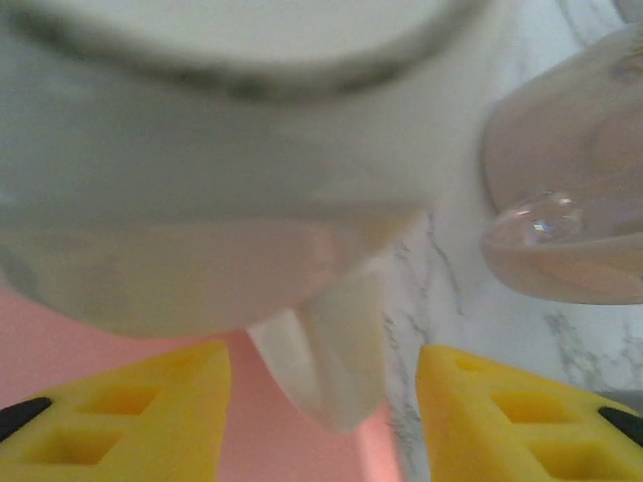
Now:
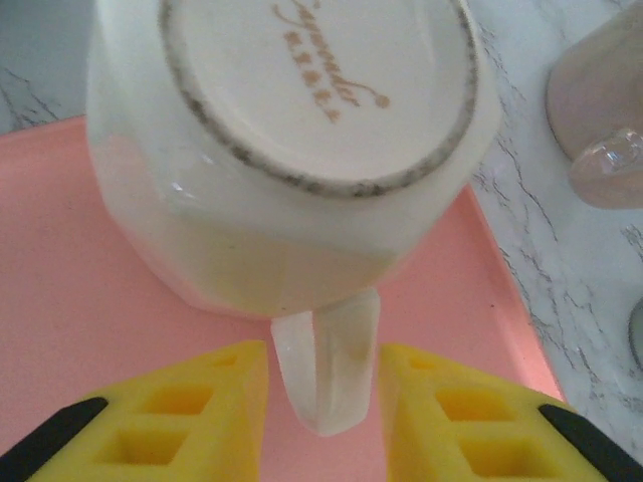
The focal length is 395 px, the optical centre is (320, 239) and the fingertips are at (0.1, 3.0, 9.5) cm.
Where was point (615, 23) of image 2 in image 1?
[573, 61]
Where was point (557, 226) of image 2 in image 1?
[464, 296]
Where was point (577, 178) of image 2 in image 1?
[492, 244]
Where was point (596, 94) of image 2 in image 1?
[537, 143]
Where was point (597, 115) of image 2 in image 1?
[534, 170]
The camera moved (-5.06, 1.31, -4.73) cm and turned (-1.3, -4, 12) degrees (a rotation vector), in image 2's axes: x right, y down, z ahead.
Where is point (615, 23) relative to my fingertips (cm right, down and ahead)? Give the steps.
Same point in image 1: (573, 61)
Lens distortion: small
Without the rotation = (573, 61) rotated by (1.3, 4, -12) degrees = (570, -13)
Shift in x = 570 - 615 = -45 px
Pixels from centre = 570 - 320 = 250 px
Depth = (focal length * move right - pixels from centre * move ahead) / shift = (395 * (-5.06) - 250 * (-4.73)) / (-45) = (-1998.7 - (-1182.5)) / (-45) = -816.2 / (-45) = 18.1 cm
Right of the camera: about 13.7 cm
Down from the camera: about -10.0 cm
Offset = (right, down, depth) - fingertips = (13.7, -10.0, 18.1) - (0.1, 3.0, 9.5) = (13.6, -13.0, 8.6) cm
Is that point where the fingertips would close? no
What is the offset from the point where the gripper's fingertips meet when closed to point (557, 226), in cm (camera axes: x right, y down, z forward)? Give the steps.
Same point in image 1: (464, 296)
Lens distortion: small
Without the rotation = (464, 296) rotated by (1.3, 4, -12) degrees = (504, 254)
Shift in x = 504 - 557 = -53 px
Pixels from centre = 504 - 320 = 184 px
Depth = (focal length * move right - pixels from centre * move ahead) / shift = (395 * (-5.06) - 184 * (-4.73)) / (-53) = (-1998.7 - (-870.32)) / (-53) = -1128.38 / (-53) = 21.3 cm
Right of the camera = (x - centre x) * depth / focal length = (557 - 320) * 21.3 / 395 = 12.8 cm
Down from the camera = (y - centre y) * depth / focal length = (226 - 239) * 21.3 / 395 = -0.7 cm
Offset = (right, down, depth) - fingertips = (12.8, -0.7, 21.3) - (0.1, 3.0, 9.5) = (12.7, -3.7, 11.8) cm
Is that point where the fingertips would close? no
